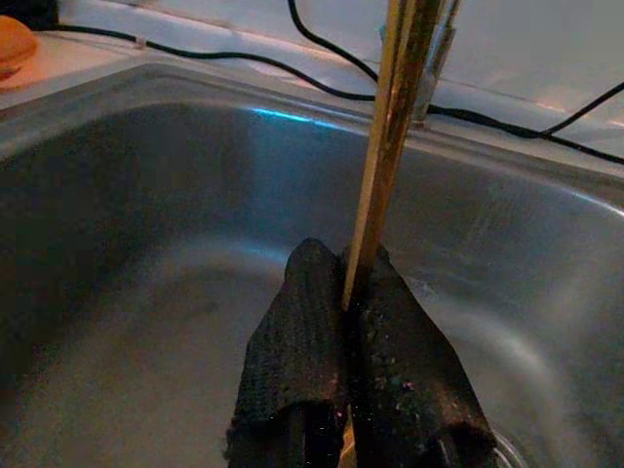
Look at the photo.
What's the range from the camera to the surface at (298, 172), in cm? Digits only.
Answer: 37.4
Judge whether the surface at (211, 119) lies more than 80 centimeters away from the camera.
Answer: no
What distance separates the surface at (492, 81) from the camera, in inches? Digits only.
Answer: 15.6
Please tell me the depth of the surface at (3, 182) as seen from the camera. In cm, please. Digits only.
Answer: 21.4
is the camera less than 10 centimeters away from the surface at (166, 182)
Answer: no
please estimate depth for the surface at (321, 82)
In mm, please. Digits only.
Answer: 408
